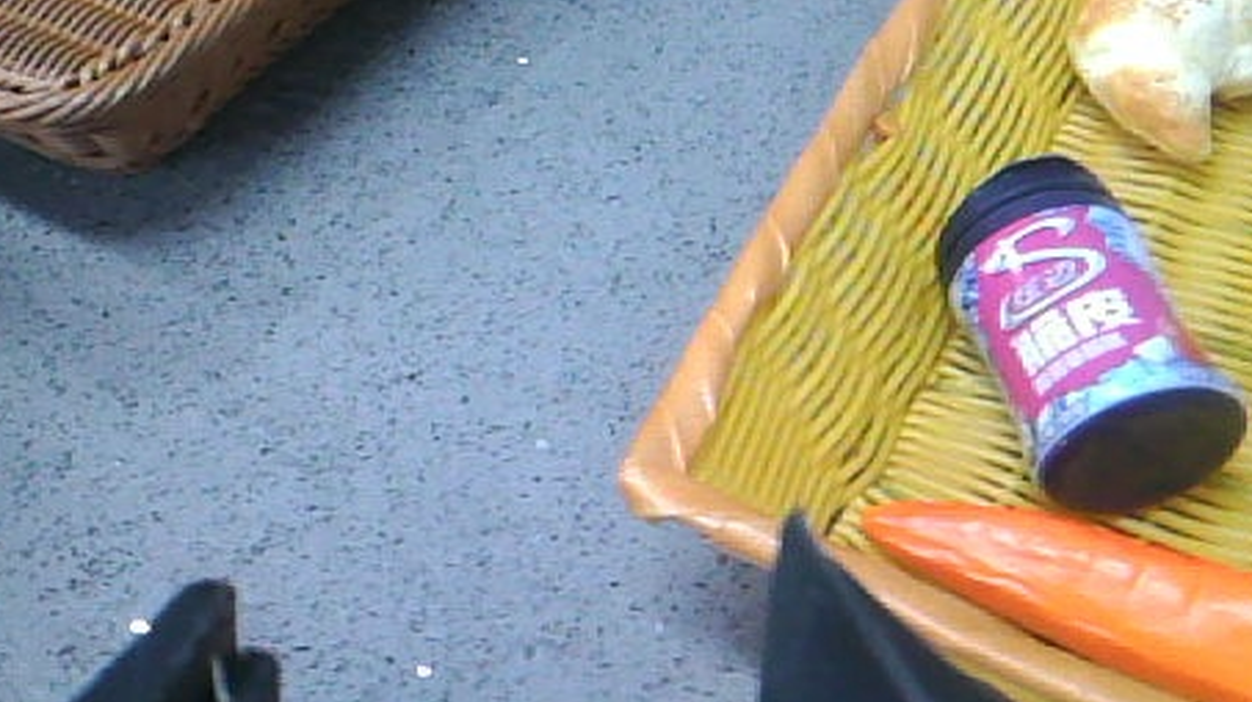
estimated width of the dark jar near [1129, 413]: 4.4 cm
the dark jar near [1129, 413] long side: 8.8 cm
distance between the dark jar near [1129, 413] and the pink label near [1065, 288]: 3.6 cm
